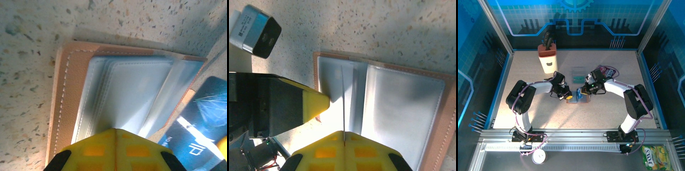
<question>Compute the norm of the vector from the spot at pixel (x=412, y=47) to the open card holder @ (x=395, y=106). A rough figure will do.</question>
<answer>About 2 in.</answer>
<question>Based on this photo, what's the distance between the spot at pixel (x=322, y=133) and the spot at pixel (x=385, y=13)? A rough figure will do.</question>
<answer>About 7 in.</answer>
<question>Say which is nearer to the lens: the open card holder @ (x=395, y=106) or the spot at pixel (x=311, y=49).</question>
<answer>The open card holder @ (x=395, y=106).</answer>
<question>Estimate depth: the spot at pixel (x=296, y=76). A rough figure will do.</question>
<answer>About 9 in.</answer>
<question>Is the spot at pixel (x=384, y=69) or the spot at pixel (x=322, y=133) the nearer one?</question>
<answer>The spot at pixel (x=384, y=69).</answer>
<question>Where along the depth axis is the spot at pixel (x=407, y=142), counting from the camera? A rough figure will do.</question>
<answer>About 5 in.</answer>
